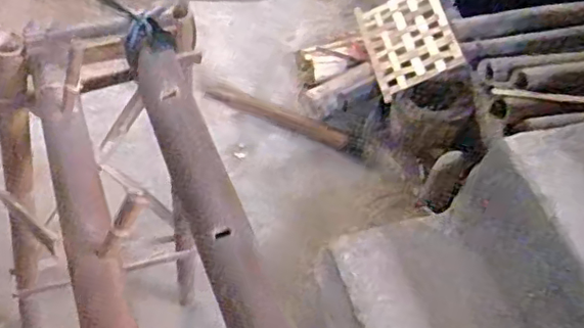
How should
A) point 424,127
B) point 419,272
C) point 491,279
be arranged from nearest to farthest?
point 491,279, point 419,272, point 424,127

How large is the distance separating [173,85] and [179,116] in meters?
0.04

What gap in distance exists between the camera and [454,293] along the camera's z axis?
1.34m

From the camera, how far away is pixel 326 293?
4.720ft

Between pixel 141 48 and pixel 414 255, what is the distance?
1.00m

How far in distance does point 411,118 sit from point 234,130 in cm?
51.7

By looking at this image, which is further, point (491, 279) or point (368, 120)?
point (368, 120)

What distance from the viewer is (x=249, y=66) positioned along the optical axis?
2131mm

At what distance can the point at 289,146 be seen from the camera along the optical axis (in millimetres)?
1795

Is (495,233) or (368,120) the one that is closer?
(495,233)

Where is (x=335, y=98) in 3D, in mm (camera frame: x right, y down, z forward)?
(113, -180, 1710)

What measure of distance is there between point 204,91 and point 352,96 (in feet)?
1.51

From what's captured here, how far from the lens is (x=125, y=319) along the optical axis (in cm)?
46.9

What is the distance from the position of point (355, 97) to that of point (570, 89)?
0.50 m

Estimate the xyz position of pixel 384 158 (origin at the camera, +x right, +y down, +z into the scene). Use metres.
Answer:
(0.250, -0.011, 1.746)

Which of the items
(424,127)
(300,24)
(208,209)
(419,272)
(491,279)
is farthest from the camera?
(300,24)

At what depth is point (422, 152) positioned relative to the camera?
171.1 cm

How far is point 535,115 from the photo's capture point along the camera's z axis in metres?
1.50

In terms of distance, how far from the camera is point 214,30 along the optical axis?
2.16m

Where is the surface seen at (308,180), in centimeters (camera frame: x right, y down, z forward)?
(4.1, 5.1, 180.9)

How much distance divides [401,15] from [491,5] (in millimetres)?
276

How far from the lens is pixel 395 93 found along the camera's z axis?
1.68 metres

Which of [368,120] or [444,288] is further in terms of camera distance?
[368,120]
